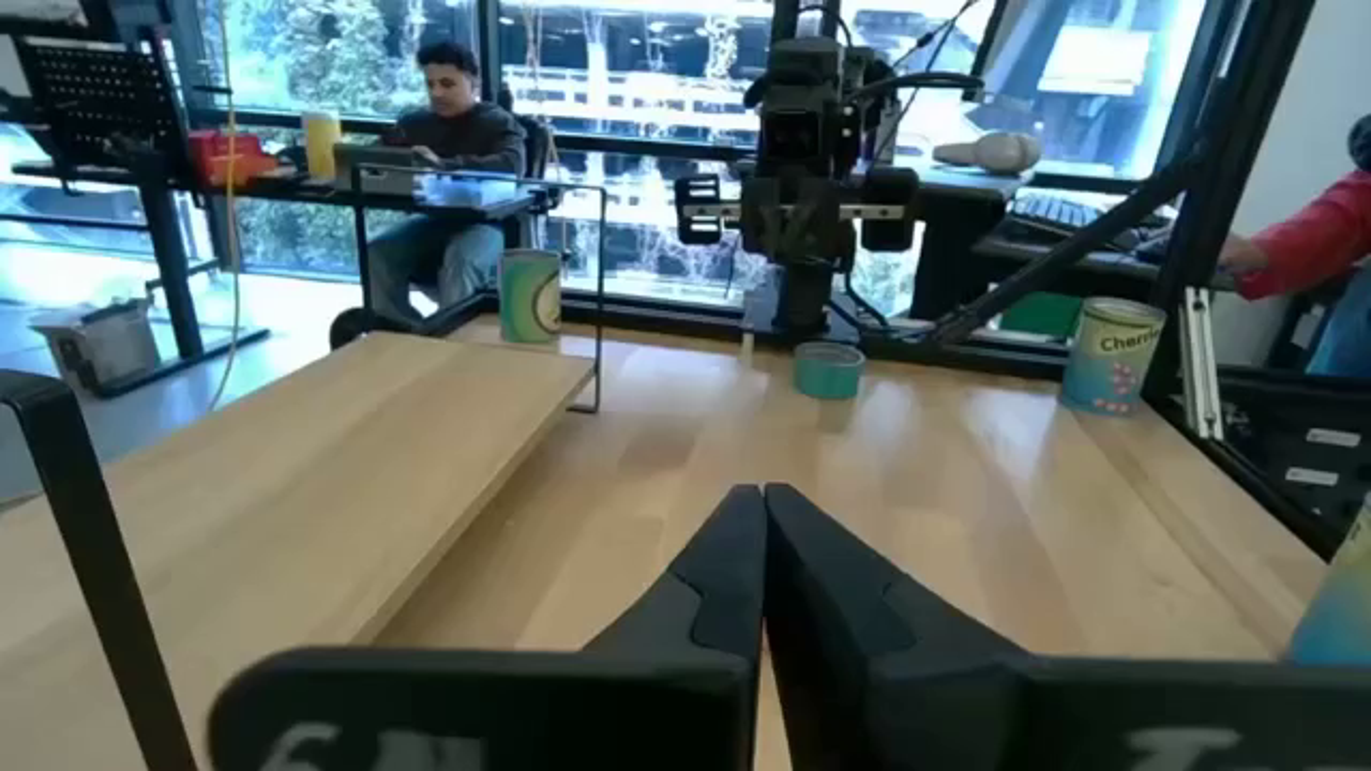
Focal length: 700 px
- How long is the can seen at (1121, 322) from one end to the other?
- About 4.1 inches.
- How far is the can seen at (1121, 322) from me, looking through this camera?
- About 23.9 inches.
